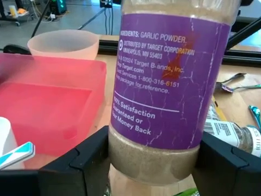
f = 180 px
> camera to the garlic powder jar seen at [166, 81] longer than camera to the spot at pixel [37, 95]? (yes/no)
No
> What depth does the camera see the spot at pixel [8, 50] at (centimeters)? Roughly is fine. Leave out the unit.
47
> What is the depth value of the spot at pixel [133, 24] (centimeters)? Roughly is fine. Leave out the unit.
7
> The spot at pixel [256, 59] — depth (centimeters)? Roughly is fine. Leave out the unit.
50
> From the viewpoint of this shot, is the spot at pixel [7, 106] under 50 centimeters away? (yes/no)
Yes
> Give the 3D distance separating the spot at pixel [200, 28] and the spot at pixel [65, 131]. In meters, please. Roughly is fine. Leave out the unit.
0.20
